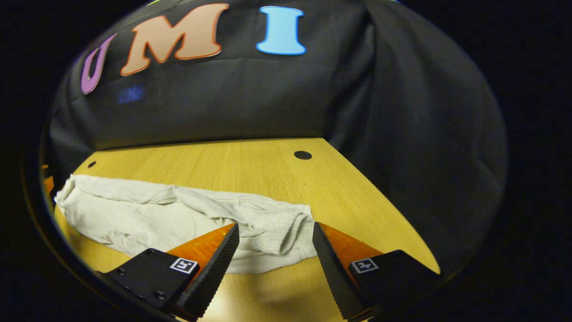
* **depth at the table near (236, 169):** 0.379m.
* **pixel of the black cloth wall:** (256, 98)
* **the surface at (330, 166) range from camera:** 0.454m.
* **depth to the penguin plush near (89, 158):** Not in the image.
